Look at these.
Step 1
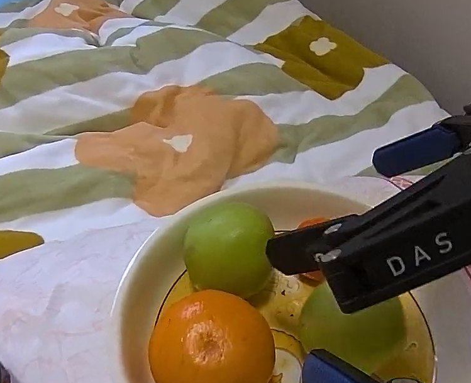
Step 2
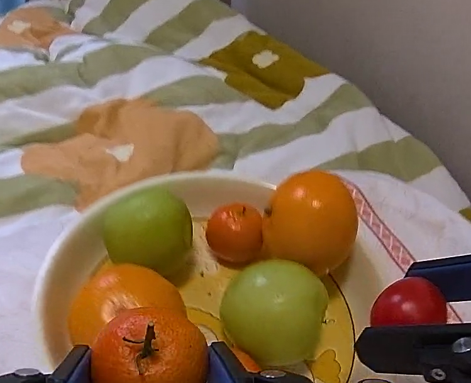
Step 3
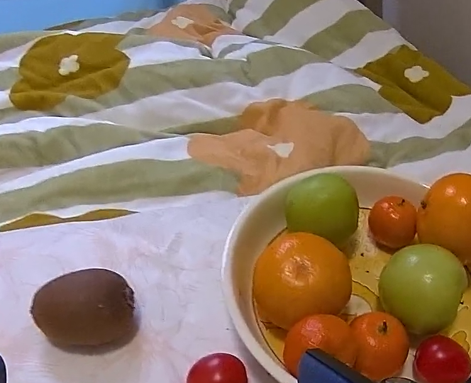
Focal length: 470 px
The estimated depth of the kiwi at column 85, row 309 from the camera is 26.1 centimeters.
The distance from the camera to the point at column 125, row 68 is 83.8 centimeters.
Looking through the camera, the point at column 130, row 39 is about 90.2 centimeters away.
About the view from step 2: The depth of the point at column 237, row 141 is 70.9 centimeters.
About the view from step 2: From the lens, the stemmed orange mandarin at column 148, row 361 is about 12.7 centimeters away.
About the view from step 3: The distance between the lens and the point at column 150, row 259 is 32.7 centimeters.
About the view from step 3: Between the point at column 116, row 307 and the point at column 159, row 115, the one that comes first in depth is the point at column 116, row 307.
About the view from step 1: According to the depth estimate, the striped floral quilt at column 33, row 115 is 66.9 centimeters from the camera.
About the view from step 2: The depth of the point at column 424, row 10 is 86.5 centimeters.
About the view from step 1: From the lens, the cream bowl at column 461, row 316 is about 24.0 centimeters away.
